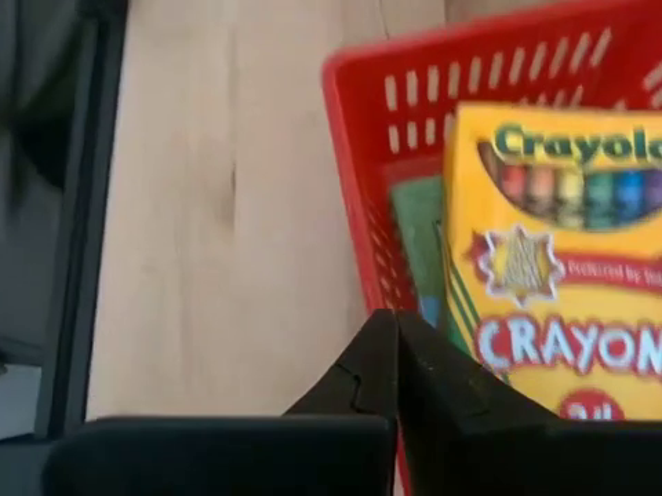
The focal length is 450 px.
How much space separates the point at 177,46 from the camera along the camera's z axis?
0.705 ft

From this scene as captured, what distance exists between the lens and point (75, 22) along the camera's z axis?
8.88 inches

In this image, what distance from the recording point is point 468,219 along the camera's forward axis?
0.12 metres

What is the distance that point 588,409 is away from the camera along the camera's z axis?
102mm

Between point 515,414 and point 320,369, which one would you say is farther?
point 320,369

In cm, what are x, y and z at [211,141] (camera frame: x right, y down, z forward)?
(-5.2, -4.7, 20.0)

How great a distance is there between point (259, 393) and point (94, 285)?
0.274 feet

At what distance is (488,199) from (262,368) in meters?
0.11

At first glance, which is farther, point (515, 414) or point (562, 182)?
point (562, 182)

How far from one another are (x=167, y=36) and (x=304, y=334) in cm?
15.6

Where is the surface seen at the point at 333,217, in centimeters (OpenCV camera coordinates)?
(0.1, -1.3, 18.4)

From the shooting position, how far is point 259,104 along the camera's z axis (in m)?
0.20

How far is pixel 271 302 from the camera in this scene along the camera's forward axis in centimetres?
17.9

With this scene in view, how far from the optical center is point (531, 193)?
11.6 cm

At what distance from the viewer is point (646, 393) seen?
10.1 cm

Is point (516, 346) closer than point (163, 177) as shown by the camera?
Yes

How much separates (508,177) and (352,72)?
0.185 feet
